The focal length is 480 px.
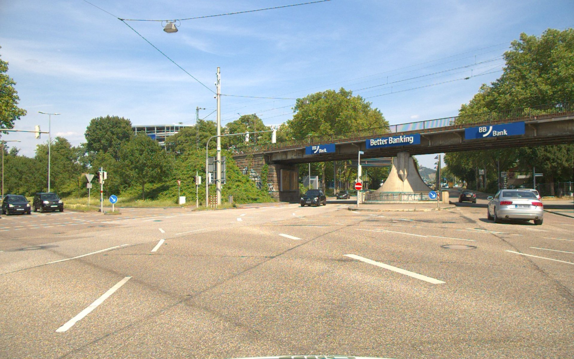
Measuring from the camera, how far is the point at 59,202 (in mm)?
41250

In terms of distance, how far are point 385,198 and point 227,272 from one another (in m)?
37.1

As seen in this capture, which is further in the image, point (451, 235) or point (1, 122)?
point (1, 122)

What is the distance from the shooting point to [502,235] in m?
13.2

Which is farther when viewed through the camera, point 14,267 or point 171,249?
point 171,249

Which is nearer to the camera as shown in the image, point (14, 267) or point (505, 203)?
point (14, 267)

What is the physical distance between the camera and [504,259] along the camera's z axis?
28.9 feet

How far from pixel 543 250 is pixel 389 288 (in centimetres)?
494

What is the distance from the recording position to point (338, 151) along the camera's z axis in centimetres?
5414

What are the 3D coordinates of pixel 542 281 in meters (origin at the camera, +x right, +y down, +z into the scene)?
(3.52, 1.41, 6.78)

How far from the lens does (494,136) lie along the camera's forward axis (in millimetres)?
39724

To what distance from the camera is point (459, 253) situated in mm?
9388

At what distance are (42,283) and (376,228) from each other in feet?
33.3

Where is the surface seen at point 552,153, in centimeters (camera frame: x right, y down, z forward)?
(3260, -282, 6045)

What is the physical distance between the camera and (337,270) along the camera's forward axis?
25.7 feet

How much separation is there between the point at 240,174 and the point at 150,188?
14.7m

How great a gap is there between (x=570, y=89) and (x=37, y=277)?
70821 millimetres

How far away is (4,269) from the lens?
8.89m

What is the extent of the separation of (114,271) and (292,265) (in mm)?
3045

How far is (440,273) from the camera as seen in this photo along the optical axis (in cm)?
744

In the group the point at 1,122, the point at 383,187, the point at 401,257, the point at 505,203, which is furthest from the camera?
the point at 383,187

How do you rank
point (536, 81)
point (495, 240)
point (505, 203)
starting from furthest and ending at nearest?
1. point (536, 81)
2. point (505, 203)
3. point (495, 240)

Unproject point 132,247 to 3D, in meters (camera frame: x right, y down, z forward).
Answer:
(-3.79, 1.60, 11.47)
